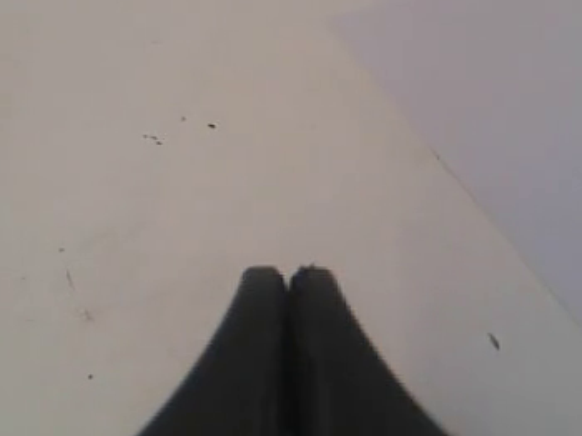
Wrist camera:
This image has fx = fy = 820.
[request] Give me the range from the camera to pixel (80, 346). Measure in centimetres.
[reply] 25.9 cm, roughly.
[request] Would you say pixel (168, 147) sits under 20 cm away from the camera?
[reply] no
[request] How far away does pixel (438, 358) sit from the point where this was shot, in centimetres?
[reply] Somewhere near 26.3 cm.
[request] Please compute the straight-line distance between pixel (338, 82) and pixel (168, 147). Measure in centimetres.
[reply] They're about 8.0 cm apart.
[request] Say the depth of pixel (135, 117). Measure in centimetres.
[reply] Roughly 32.5 cm from the viewpoint.
